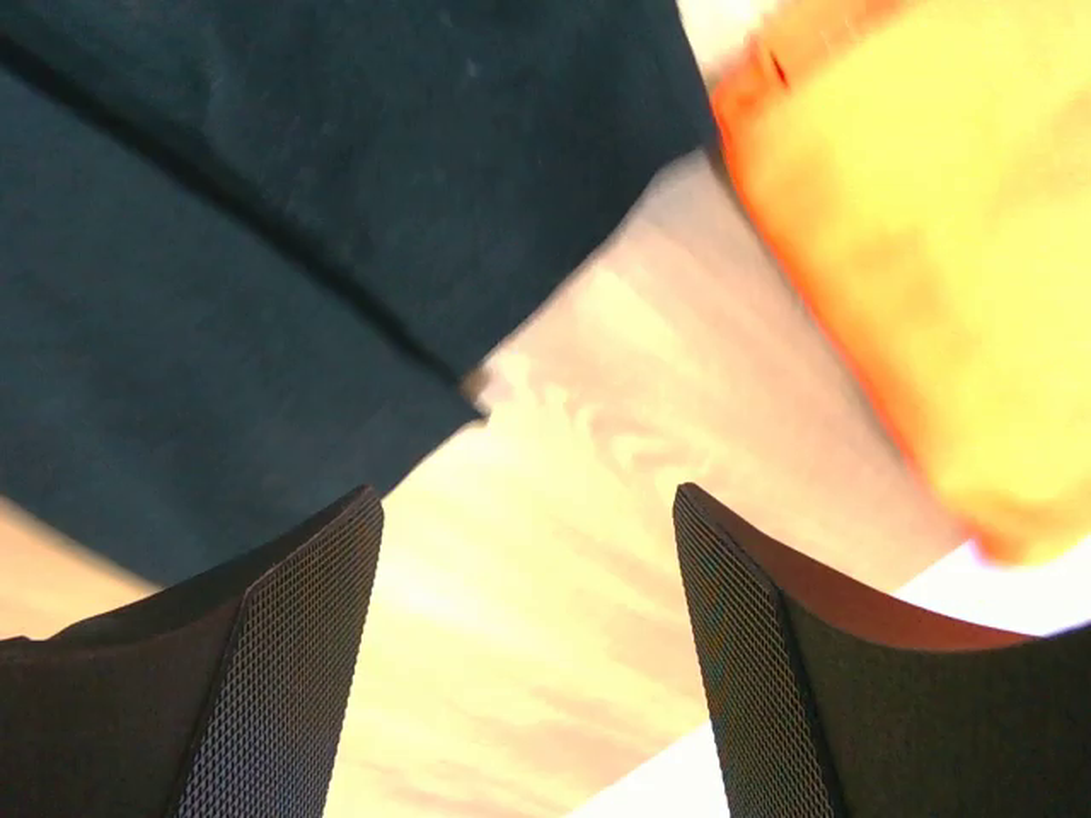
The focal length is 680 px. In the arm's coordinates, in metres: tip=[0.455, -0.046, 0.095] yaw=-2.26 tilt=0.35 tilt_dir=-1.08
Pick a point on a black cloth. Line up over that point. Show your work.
Black cloth: at (282, 212)
Going straight down, the gripper lands at: (499, 351)
Error right in the picture ≈ -0.057 m
Error up in the picture ≈ 0.047 m
Picture right, in the arm's axes = (cos(yaw), sin(yaw)) = (cos(-2.26), sin(-2.26)) = (-0.636, -0.772)
Picture up, in the arm's axes = (-sin(yaw), cos(yaw)) = (0.772, -0.636)
Move = error right × picture right + error up × picture up = -0.057 × (-0.636, -0.772) + 0.047 × (0.772, -0.636) = (0.073, 0.014) m
New position = tip + move = (0.455, -0.046) + (0.073, 0.014) = (0.528, -0.032) m
Distance to move = √(0.073² + 0.014²) = 0.074 m
Lined up already (within 0.02 m)? 0.074 ≥ 0.02, so no
